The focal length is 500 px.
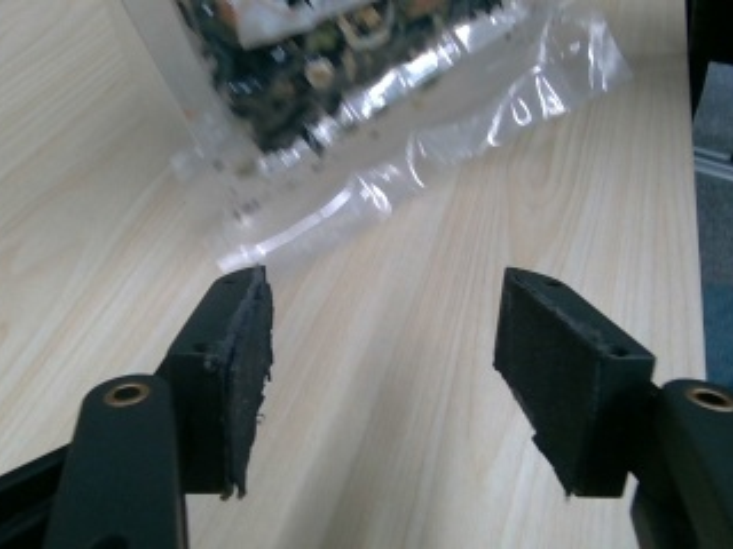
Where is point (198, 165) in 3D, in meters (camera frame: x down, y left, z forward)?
(-0.050, 0.077, 0.223)

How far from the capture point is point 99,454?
56 millimetres

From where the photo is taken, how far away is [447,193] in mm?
226

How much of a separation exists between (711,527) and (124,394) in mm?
71

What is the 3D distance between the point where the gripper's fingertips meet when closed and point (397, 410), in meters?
0.065

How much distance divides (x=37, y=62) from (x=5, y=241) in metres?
0.125

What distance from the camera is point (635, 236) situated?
0.726 ft

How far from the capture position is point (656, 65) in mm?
302

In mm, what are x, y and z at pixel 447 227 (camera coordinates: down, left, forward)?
(-20, -34, 215)

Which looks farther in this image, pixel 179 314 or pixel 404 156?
pixel 404 156

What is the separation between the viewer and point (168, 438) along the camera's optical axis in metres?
0.059

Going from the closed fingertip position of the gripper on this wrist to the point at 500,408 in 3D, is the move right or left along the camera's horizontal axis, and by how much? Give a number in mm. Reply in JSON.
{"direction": "right", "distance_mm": 41}

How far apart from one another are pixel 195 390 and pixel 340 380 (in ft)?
0.334

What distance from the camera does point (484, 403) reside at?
0.558 feet

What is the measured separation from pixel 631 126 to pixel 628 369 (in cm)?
23.7

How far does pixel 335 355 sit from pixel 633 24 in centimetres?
30.7

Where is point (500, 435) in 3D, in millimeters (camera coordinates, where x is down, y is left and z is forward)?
(53, -43, 164)

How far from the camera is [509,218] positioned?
8.69 inches

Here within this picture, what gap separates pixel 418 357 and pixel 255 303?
97 mm

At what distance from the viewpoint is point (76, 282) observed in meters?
0.182

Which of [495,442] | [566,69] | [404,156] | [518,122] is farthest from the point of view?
[566,69]

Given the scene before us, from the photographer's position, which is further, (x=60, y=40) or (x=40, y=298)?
(x=60, y=40)

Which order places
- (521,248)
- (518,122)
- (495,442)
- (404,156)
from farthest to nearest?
(518,122) > (404,156) > (521,248) > (495,442)

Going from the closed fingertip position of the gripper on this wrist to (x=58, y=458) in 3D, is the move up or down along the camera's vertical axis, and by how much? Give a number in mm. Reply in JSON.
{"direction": "down", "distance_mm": 17}

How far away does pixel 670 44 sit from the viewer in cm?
31.7

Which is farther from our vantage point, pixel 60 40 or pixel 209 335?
pixel 60 40

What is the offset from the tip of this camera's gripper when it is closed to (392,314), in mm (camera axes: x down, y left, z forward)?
(7, -6, 73)
